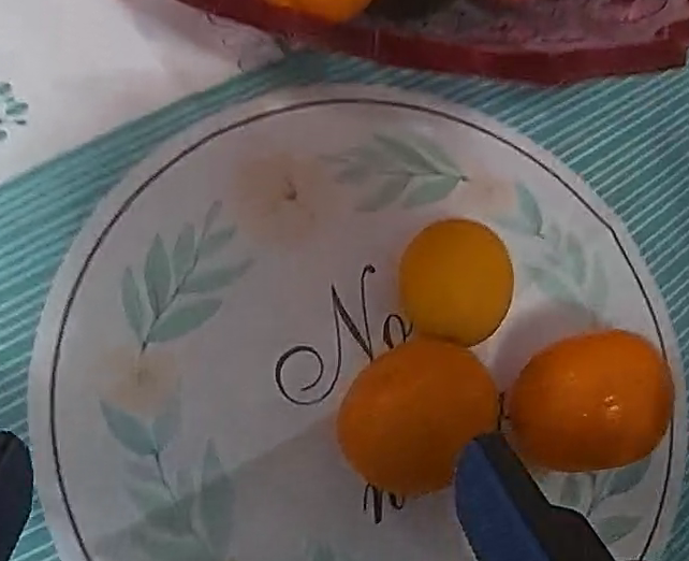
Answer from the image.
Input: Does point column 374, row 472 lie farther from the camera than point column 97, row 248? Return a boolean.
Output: false
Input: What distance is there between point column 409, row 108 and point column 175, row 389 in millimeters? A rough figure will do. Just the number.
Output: 122
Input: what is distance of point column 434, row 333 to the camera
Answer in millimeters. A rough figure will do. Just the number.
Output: 174
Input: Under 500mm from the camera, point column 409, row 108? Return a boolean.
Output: true
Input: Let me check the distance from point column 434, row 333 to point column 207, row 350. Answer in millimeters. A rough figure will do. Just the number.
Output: 62
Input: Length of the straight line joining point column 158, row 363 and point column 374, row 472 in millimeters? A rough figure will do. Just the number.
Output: 66
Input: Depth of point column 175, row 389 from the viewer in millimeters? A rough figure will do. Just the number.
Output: 173
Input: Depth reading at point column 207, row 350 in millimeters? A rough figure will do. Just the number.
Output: 179
